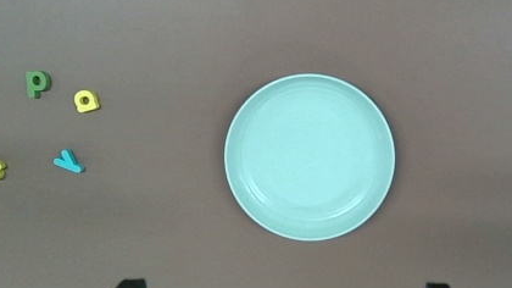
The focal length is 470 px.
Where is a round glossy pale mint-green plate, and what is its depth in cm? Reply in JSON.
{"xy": [309, 159], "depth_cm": 56.9}
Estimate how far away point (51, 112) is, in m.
0.57
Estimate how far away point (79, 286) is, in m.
0.61
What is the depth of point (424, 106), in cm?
56.0
